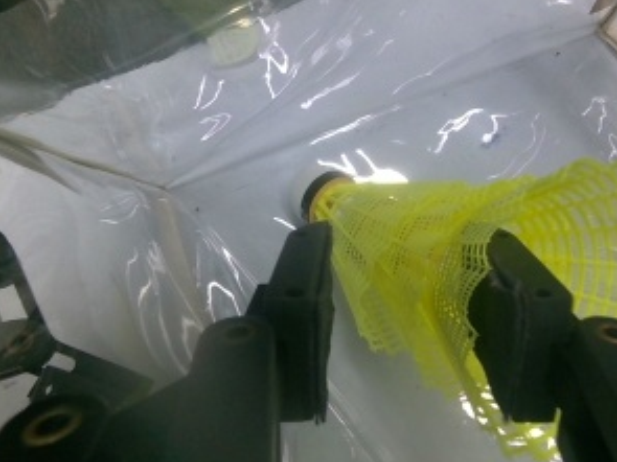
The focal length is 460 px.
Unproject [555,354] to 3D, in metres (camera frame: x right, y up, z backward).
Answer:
(0.040, -0.020, -0.069)

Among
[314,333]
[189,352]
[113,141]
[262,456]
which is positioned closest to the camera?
[262,456]

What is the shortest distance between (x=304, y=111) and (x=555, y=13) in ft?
0.467

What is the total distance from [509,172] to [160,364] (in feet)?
0.574

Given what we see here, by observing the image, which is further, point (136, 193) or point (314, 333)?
point (136, 193)

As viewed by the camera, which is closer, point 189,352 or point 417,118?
point 189,352

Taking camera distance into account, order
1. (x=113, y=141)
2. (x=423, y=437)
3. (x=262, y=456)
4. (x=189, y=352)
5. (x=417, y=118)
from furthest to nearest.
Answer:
(x=113, y=141) → (x=417, y=118) → (x=189, y=352) → (x=423, y=437) → (x=262, y=456)

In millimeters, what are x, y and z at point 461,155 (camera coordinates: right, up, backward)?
(72, 36, -208)

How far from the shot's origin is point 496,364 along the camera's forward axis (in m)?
0.077

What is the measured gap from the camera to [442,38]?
0.230m

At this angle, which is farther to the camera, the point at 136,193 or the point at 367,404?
the point at 136,193

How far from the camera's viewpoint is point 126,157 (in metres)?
0.233

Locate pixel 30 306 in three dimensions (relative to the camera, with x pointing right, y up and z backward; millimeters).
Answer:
(-64, -17, -112)

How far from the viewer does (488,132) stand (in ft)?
0.687

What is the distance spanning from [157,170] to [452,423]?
0.175 m

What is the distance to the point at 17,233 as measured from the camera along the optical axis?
0.228 m

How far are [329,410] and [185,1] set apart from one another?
0.231 metres

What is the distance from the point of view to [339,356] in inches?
7.29

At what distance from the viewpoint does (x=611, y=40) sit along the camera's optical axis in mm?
214

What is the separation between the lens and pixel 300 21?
24.8cm

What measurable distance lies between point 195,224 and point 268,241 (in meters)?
0.034

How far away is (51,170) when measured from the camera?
0.776 ft

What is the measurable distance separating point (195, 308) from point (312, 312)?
13.7cm
